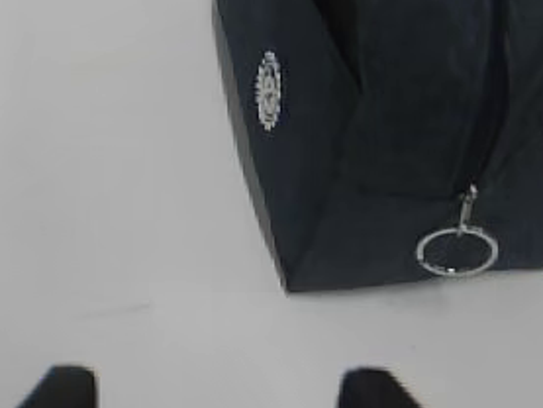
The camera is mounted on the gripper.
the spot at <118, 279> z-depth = 37.7cm.
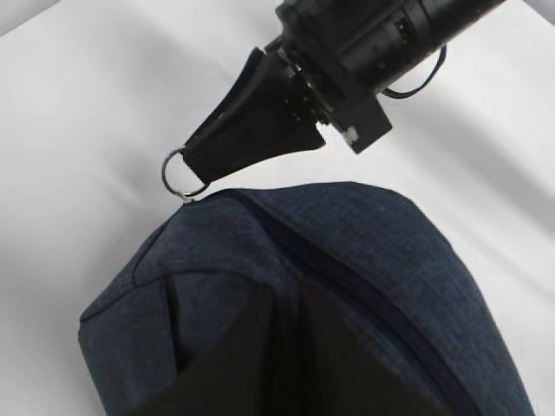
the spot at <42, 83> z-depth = 34.9cm.
